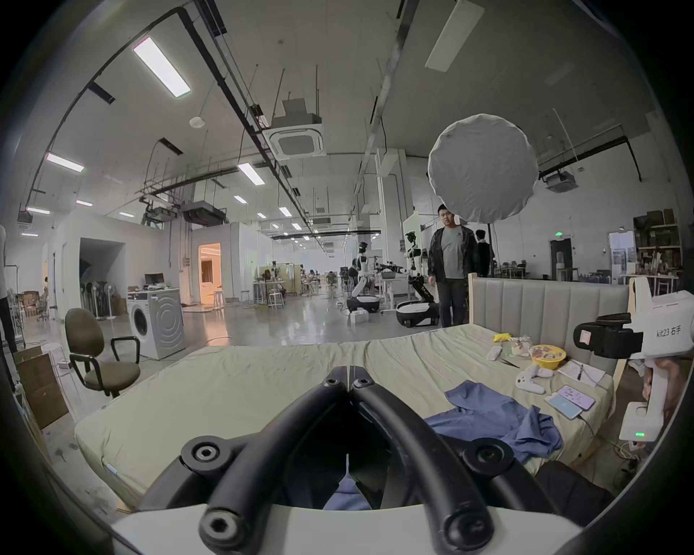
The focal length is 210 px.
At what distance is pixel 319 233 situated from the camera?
7.88 m

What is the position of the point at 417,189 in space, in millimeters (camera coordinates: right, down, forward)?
(2497, -3190, 6649)

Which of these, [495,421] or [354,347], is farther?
[354,347]

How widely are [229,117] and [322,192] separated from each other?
5009 millimetres

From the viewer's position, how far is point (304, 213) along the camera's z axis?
8003 mm

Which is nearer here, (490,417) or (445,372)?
(490,417)

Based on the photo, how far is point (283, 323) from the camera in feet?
13.13

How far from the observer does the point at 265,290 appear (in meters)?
6.36

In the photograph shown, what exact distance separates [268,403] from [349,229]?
780.9 centimetres

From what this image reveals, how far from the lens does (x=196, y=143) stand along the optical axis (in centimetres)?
429.5

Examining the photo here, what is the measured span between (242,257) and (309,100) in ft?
17.89

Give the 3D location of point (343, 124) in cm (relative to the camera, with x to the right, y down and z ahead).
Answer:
(-10.9, -444.8, 489.1)

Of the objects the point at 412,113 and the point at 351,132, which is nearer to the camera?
the point at 412,113

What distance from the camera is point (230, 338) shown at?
2.92 m

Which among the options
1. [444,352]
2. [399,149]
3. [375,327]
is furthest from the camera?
[399,149]

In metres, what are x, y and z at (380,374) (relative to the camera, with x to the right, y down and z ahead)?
(0.145, 0.418, 0.826)

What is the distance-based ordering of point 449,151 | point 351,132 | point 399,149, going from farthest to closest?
point 399,149, point 351,132, point 449,151

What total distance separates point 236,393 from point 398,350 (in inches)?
33.04

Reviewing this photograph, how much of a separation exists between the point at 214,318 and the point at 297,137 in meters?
4.46

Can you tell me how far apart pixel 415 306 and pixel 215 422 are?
10.077 feet

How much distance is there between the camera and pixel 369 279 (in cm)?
482.3

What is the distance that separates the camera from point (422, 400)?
59.9cm

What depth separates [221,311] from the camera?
5353 millimetres
